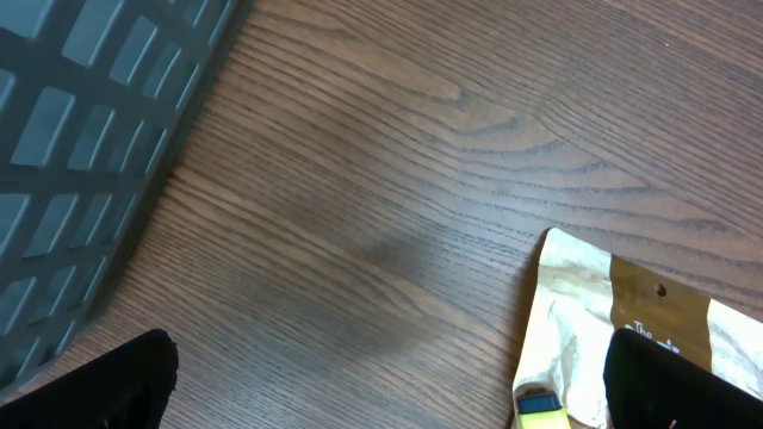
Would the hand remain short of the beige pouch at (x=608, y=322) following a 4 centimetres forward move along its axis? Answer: Yes
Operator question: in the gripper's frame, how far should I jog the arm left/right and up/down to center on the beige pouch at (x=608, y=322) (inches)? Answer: 5 inches to the right, then 3 inches down
